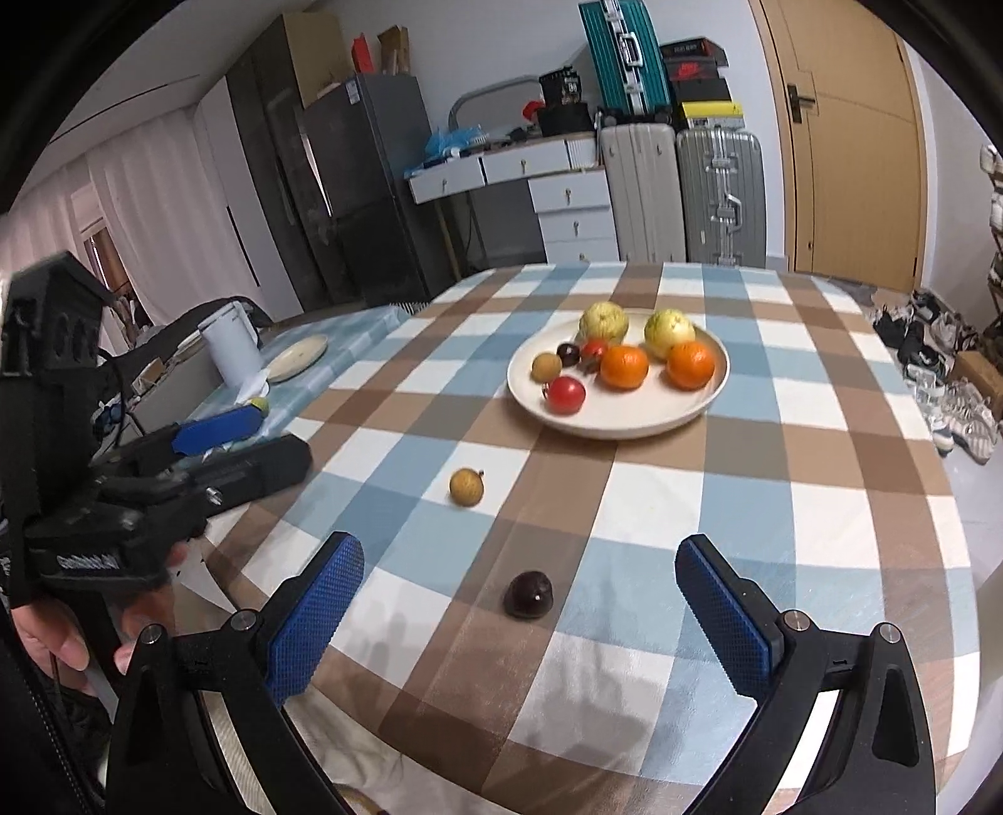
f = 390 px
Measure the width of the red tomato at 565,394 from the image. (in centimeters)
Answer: I'd put it at 3.2 cm.
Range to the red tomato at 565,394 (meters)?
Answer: 0.301 m or so.
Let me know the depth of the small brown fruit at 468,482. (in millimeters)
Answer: 255 mm or so.
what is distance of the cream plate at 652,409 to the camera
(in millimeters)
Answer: Roughly 299 mm from the viewpoint.
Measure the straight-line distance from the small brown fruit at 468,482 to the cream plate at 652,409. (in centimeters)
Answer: It's about 15.8 cm.
